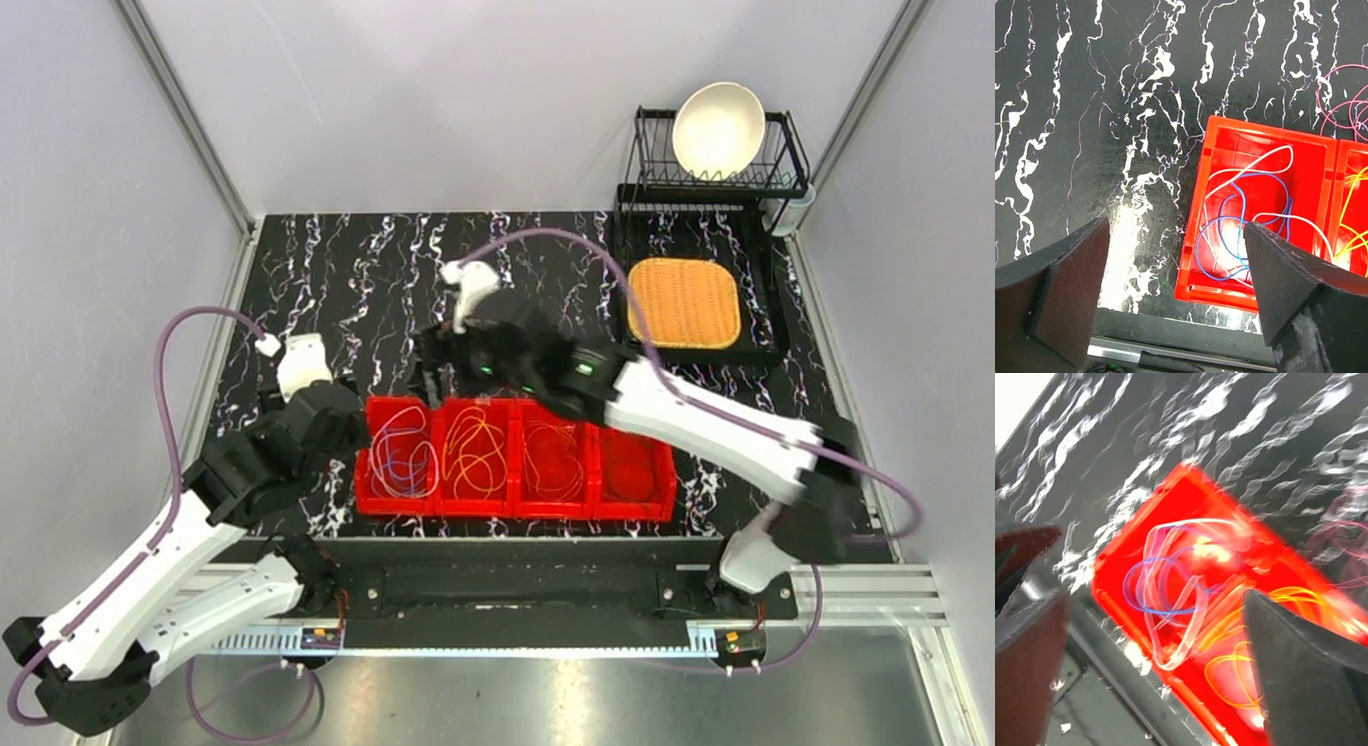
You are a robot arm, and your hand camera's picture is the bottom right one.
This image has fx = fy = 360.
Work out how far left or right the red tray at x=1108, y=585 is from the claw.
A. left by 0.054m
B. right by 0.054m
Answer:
A
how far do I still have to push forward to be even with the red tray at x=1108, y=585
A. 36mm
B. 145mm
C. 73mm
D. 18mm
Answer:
B
